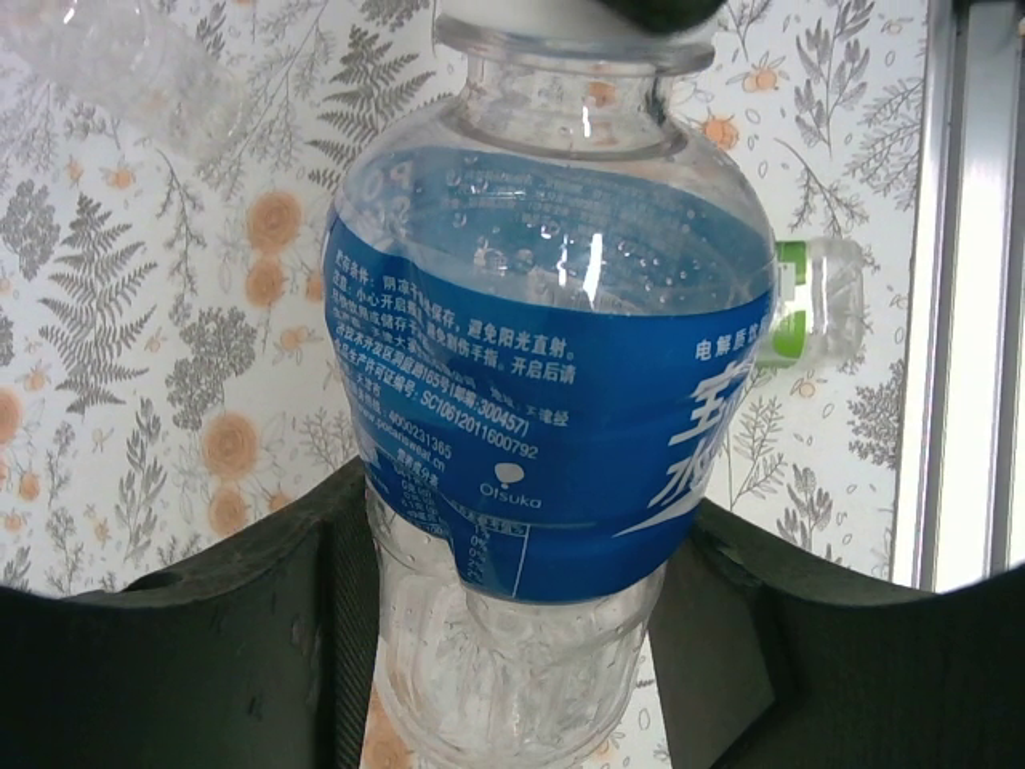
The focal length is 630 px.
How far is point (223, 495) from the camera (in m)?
0.395
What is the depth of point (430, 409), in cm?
7.5
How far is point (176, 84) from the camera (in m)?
0.417
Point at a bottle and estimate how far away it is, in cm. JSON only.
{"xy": [550, 257], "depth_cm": 6.7}
